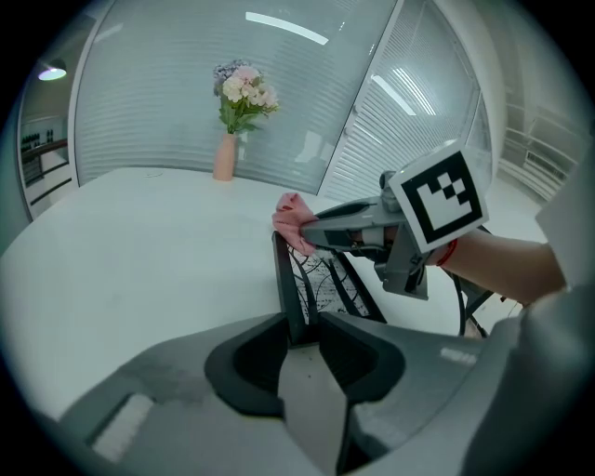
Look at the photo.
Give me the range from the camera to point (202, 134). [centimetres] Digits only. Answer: 31.9
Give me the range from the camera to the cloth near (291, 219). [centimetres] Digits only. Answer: 18.6
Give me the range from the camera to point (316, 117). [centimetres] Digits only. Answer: 38.2
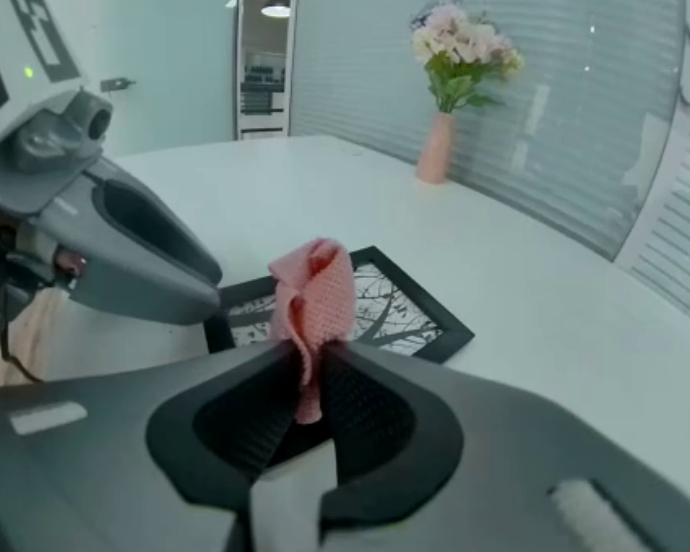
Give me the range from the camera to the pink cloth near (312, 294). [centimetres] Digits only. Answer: 11.8
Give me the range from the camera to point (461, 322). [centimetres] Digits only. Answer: 17.1
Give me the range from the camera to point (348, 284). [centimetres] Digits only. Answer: 12.1
